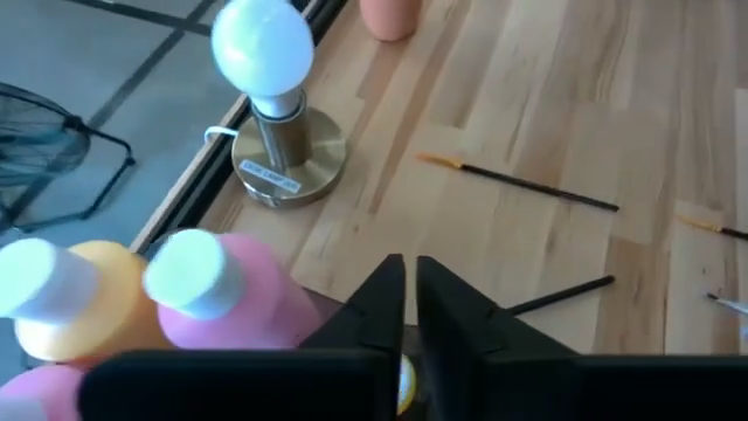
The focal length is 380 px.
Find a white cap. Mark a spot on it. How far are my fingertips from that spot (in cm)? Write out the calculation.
Where the fingertips would meet: pixel (411, 279), depth ≈ 11.0 cm
White cap: pixel (193, 278), depth ≈ 12.3 cm
Forward = object depth - fingertip depth = 12.3 - 11.0 = 1.3 cm
Right of the fingertips ≈ -7.0 cm
Down from the fingertips ≈ 0.2 cm
Distance = √(forward² + right² + down²) = √(1.3² + (-7.0)² + 0.2²) = 7.1 cm
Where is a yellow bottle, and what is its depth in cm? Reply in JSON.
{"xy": [78, 305], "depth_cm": 14.0}
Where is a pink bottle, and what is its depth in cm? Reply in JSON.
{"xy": [235, 305], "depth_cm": 13.8}
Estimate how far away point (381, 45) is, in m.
0.412
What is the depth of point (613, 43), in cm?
38.9
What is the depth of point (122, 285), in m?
0.151
